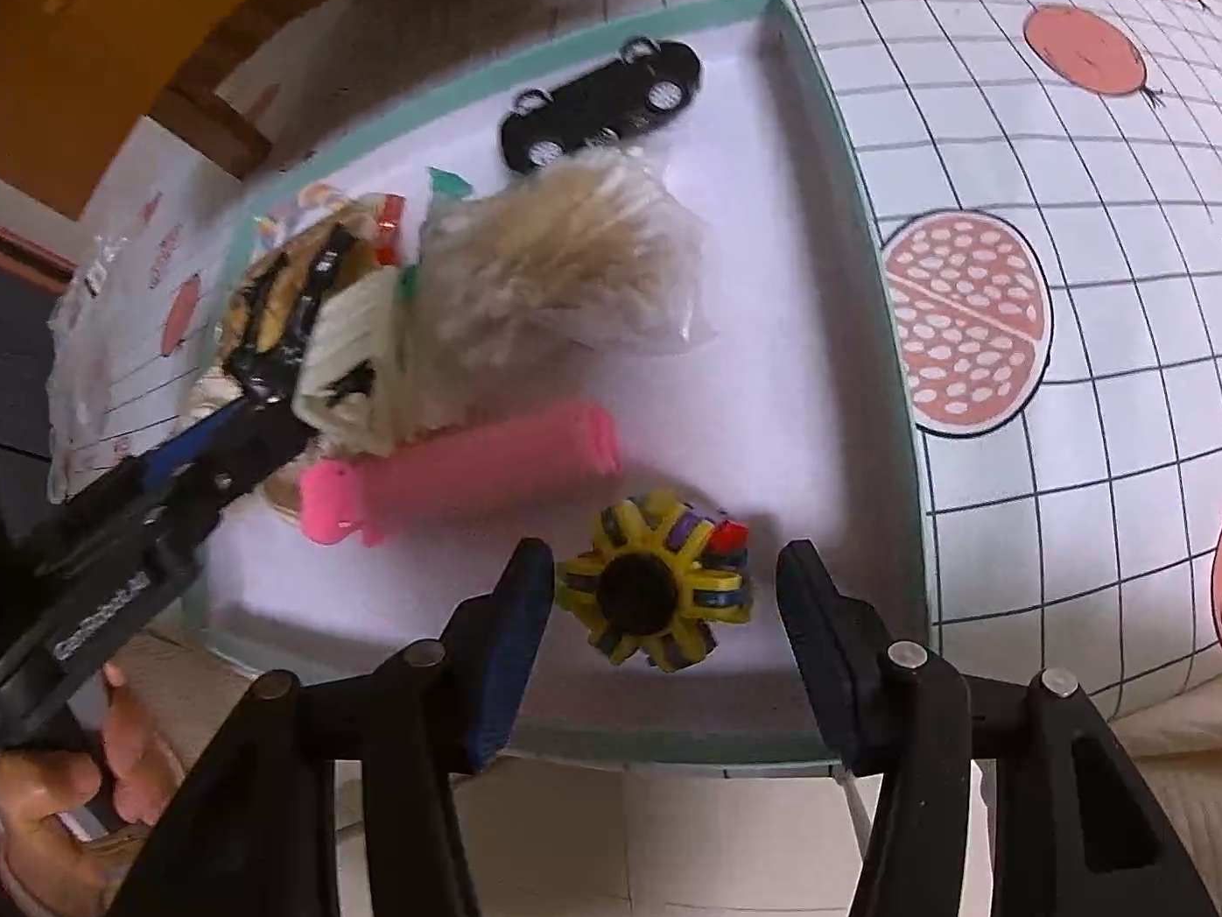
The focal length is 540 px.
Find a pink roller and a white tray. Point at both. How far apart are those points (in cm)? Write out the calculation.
Pink roller: at (555, 449), depth ≈ 13.0 cm
White tray: at (783, 426), depth ≈ 13.8 cm
Offset in the image plane ≈ 5.8 cm
Depth offset = 13.8 − 13.0 = 0.8 cm
Distance = √(offset in the image plane² + depth offset²) = √(5.8² + 0.8²) = 5.9 cm
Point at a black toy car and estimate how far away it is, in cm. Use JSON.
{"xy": [648, 86], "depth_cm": 15.0}
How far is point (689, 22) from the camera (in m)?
0.159
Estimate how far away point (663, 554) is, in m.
0.107
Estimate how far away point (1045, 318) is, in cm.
12.3
